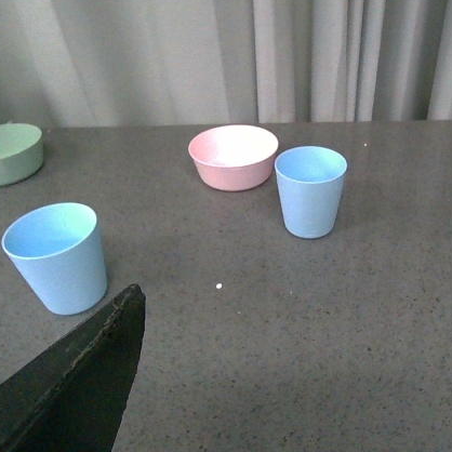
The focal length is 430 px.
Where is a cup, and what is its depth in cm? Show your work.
Location: (65, 265)
Edges: (33, 210), (99, 300)
Apparent size = √((99 - 33)² + (300 - 210)²) = 112 px
Actual size ≈ 10.2 cm
Distance = focal length × actual size / apparent size = 430 × 10.2 / 112 = 39.2 cm
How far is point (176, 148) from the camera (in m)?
0.667
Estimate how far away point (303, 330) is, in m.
0.377
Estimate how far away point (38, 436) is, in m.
0.063
